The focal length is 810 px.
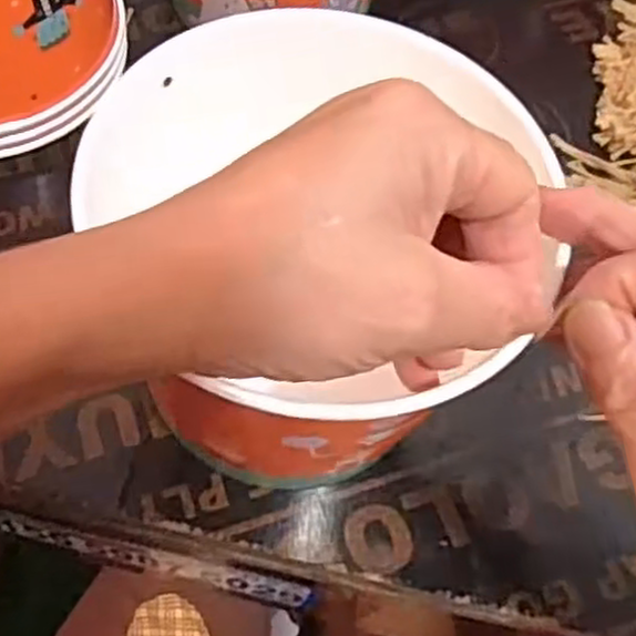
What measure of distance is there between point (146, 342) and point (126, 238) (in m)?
0.024

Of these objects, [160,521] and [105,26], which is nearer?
[160,521]

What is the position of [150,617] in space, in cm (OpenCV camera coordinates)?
(-10.8, 18.6, 52.8)

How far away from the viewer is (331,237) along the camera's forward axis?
17.9 cm

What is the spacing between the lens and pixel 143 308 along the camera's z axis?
17.6 centimetres

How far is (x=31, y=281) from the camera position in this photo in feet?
0.575

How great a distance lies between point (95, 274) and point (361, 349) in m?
0.062

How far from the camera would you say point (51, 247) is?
0.570 feet

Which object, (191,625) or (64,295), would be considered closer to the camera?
(64,295)

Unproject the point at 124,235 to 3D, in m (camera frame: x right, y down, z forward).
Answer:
(-0.043, -0.018, 0.173)

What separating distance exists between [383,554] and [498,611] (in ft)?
0.158

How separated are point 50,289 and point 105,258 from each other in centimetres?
1.5

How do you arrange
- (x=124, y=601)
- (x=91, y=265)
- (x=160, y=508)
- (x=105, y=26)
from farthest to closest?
1. (x=124, y=601)
2. (x=105, y=26)
3. (x=160, y=508)
4. (x=91, y=265)

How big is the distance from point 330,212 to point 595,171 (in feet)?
1.065

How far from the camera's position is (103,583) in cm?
53.9

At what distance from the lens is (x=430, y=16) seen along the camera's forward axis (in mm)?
516

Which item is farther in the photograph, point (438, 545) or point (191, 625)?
point (191, 625)

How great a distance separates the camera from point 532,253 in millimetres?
225

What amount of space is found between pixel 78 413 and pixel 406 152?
231mm

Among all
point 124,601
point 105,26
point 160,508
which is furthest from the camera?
point 124,601

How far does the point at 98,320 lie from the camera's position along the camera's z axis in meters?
0.177

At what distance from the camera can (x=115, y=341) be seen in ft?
0.589

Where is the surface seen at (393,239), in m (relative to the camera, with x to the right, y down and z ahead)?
(0.016, -0.018, 0.183)
